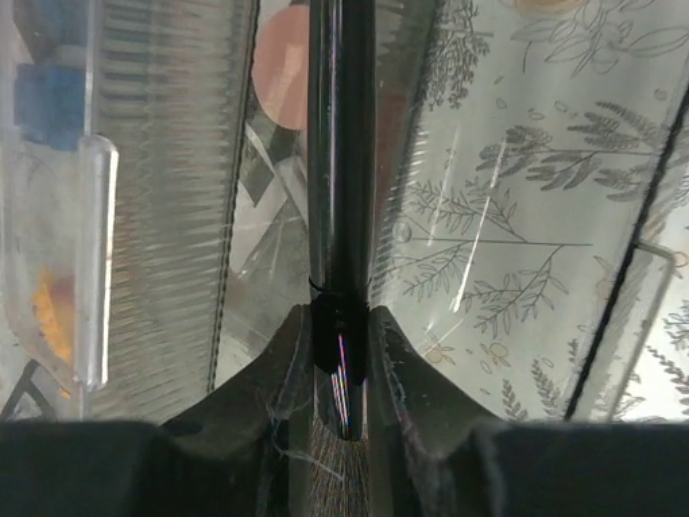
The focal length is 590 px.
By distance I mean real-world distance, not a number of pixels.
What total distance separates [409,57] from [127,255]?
0.159m

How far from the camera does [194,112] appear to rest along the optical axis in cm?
16.0

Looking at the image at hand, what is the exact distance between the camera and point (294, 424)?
0.080 meters

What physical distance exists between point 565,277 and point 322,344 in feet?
0.460

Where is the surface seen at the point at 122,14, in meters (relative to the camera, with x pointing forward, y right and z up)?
(0.138, -0.053, 0.058)

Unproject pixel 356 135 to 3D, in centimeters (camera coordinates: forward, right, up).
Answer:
(12.7, 0.3, 2.7)

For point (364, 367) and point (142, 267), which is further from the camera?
point (142, 267)

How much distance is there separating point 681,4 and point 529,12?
53mm

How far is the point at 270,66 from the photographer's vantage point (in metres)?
0.274

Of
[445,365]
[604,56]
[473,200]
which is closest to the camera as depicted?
[604,56]

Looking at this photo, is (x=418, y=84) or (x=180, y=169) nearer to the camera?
(x=180, y=169)

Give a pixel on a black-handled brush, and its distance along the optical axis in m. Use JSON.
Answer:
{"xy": [341, 116], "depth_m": 0.126}

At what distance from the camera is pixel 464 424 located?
7.6cm

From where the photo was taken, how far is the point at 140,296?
0.540 feet

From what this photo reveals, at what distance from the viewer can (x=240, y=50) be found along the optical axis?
0.165 metres

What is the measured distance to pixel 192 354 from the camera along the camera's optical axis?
0.194 m

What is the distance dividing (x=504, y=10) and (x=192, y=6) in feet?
0.447

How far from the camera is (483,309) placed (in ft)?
0.859
